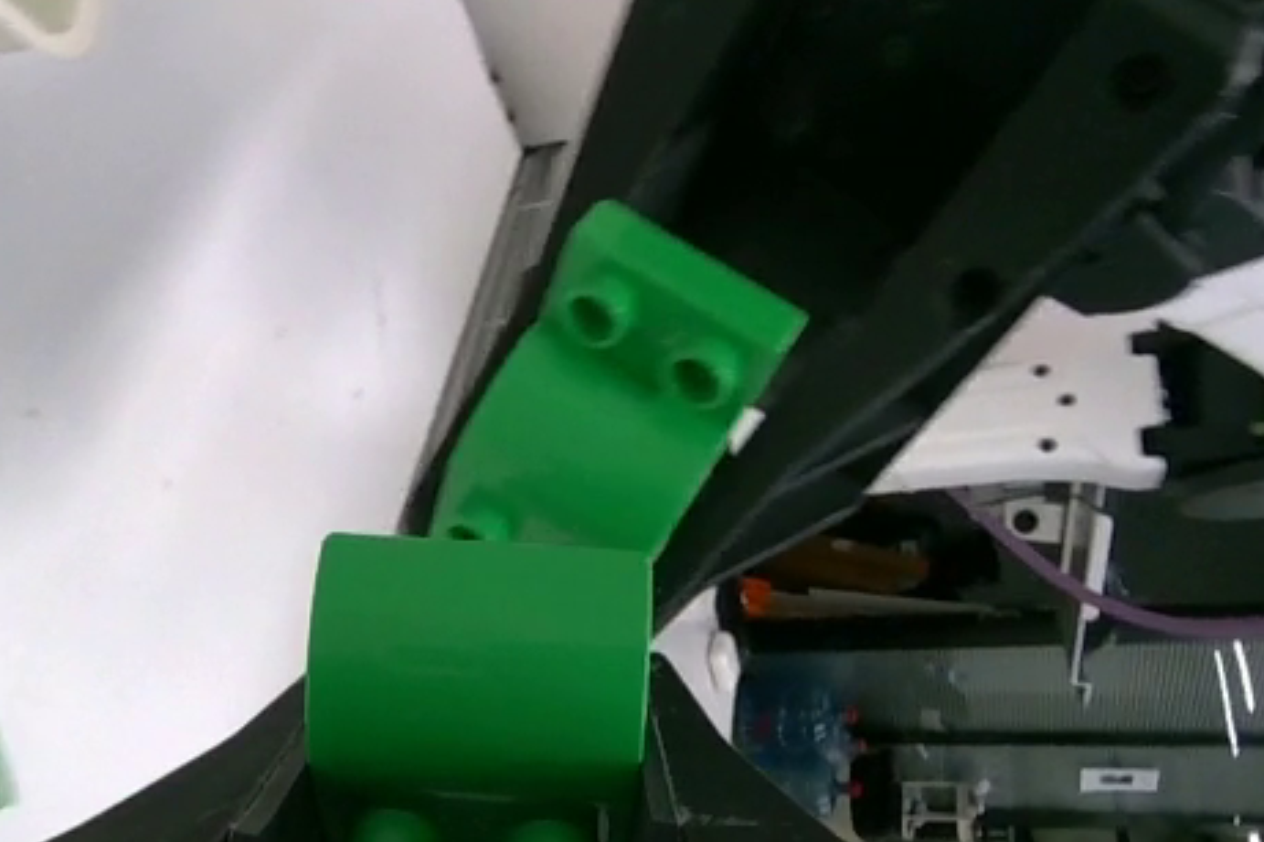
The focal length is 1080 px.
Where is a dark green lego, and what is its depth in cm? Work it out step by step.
Location: (472, 667)
Endpoints: (309, 740), (640, 758)
Apparent size = sqrt((640 - 309)^2 + (758 - 740)^2) = 331 px
Physical size: about 3.2 cm
Depth = focal length * physical size / apparent size = 1080 * 3.2 / 331 = 10.4 cm
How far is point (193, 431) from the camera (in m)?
0.40
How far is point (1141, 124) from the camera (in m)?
0.14
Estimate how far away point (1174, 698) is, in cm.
417.9
